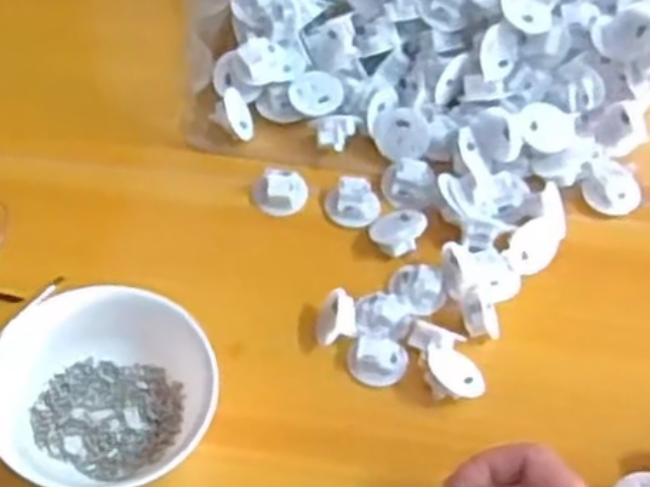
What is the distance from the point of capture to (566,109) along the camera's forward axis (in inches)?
24.95

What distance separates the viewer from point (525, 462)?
461 millimetres

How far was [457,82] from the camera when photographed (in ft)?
2.056

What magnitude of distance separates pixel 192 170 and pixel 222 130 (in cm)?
3.1

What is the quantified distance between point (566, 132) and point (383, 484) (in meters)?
0.247

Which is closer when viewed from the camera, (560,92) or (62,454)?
(62,454)

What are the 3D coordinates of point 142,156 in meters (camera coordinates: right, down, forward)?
(-0.116, -0.054, 0.632)

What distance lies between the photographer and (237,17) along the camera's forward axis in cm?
64.4

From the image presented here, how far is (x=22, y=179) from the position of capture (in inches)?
24.16

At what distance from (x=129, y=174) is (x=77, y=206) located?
0.125ft

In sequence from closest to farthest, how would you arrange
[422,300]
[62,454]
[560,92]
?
[62,454]
[422,300]
[560,92]

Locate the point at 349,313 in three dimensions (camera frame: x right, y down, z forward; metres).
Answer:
(0.012, 0.039, 0.552)

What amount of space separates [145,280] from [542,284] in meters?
0.229

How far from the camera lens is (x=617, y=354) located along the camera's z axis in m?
0.584

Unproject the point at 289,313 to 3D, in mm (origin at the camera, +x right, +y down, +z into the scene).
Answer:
(-22, 40, 574)

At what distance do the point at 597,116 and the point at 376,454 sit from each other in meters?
0.259

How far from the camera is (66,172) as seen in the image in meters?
0.621

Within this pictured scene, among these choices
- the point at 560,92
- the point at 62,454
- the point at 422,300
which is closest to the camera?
the point at 62,454

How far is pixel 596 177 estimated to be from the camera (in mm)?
623

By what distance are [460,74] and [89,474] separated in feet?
1.054

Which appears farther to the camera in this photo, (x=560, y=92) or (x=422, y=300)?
(x=560, y=92)

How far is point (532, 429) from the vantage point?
54.5 cm

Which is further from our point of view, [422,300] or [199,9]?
[199,9]
